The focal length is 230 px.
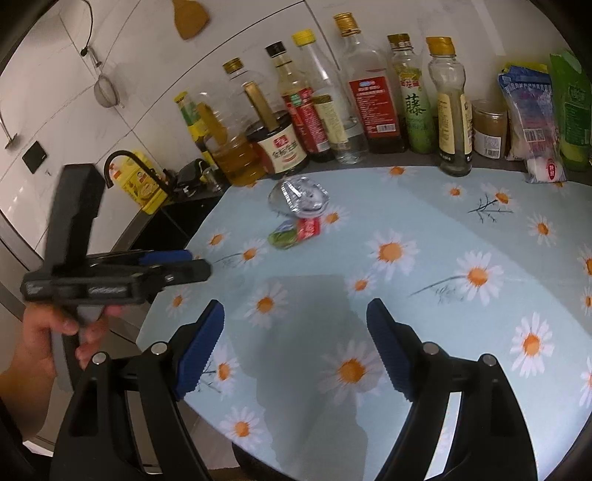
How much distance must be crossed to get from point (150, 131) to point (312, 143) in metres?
0.631

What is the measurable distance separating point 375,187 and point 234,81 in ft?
0.995

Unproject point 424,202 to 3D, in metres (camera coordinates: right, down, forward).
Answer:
(0.172, -0.056, 0.260)

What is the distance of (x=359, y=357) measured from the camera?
186 mm

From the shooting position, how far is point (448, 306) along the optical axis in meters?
0.174

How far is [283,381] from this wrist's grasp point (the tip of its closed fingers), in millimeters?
124

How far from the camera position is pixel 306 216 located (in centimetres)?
31.0

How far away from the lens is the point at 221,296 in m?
0.313

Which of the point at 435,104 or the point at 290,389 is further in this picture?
the point at 435,104

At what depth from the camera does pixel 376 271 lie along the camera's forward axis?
23.5cm

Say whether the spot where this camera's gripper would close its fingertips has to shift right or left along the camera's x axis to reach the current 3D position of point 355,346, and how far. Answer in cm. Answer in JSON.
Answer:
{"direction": "right", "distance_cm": 5.8}

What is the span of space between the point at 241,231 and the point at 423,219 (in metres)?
0.290

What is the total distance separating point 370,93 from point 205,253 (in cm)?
39.4

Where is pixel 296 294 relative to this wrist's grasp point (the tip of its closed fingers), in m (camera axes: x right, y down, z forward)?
(0.003, 0.020, 0.133)

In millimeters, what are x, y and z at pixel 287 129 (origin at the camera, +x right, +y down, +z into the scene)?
(-11, -212, 377)

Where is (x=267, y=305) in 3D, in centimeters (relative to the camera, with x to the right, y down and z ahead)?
(-3.2, 7.2, 27.0)

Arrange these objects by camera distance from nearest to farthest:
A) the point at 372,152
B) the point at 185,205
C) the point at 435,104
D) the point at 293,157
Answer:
1. the point at 435,104
2. the point at 372,152
3. the point at 293,157
4. the point at 185,205

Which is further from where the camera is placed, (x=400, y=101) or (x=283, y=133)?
(x=283, y=133)

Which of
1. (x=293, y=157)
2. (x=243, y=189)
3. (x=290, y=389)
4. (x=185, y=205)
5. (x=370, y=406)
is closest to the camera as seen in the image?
(x=370, y=406)

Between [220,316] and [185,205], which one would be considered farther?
[185,205]

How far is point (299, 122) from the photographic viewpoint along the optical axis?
0.363m

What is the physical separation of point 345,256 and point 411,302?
9.8cm

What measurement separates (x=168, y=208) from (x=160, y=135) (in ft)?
0.887

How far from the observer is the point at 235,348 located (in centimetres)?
24.8

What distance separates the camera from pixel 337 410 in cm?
16.1

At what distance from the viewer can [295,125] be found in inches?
14.92

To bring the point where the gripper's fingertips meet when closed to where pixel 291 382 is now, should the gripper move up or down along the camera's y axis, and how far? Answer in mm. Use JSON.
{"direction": "down", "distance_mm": 99}
